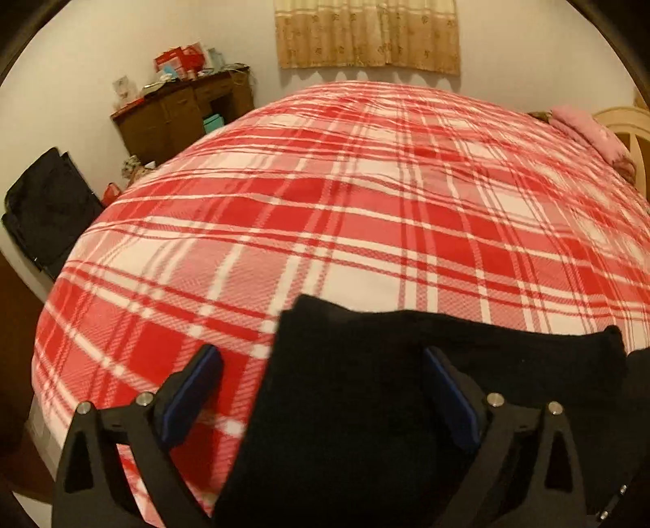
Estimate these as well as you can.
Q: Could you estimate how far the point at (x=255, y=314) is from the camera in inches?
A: Roughly 4.9 inches
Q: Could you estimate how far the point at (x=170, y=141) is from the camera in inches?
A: Roughly 46.6 inches
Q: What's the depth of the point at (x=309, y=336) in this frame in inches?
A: Roughly 4.5 inches
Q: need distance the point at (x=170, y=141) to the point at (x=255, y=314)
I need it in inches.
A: Roughly 64.0 inches
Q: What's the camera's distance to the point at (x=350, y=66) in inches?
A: Roughly 57.0 inches
